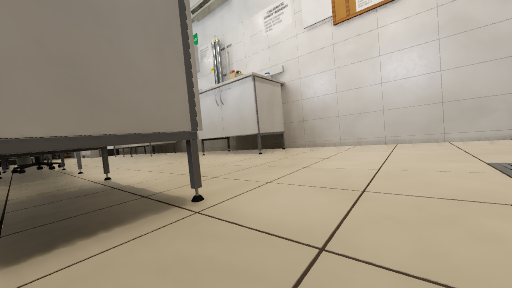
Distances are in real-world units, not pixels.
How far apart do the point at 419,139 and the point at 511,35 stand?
33.40 inches

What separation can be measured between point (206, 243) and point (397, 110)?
2.01 m

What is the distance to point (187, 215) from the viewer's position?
50.0 centimetres

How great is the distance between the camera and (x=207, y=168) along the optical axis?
4.355 feet

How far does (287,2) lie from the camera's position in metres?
2.31

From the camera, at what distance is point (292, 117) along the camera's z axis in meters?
2.40

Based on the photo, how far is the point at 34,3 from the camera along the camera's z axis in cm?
35.9

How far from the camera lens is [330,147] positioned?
2.05 meters

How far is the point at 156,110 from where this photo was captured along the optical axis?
0.52 metres

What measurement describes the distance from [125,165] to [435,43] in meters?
3.13

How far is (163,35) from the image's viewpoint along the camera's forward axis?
1.791ft

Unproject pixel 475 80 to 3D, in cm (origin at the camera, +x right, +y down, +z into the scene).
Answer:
(162.5, -47.0, 144.4)

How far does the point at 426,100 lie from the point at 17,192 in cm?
285.6

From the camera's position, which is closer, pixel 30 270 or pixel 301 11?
pixel 30 270

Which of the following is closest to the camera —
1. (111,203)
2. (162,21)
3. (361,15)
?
(162,21)

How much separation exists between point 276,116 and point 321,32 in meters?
1.01

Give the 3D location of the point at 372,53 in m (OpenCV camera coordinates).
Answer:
(1.093, -0.849, 1.829)

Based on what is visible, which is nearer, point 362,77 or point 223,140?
point 362,77

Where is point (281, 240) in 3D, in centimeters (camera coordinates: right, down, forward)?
(4.5, 16.9, 34.1)

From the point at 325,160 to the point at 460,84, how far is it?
1.30 m

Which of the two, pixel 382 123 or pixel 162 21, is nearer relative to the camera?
pixel 162 21

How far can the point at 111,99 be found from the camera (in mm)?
444

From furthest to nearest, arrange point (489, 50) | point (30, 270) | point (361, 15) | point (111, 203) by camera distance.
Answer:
point (361, 15), point (489, 50), point (111, 203), point (30, 270)
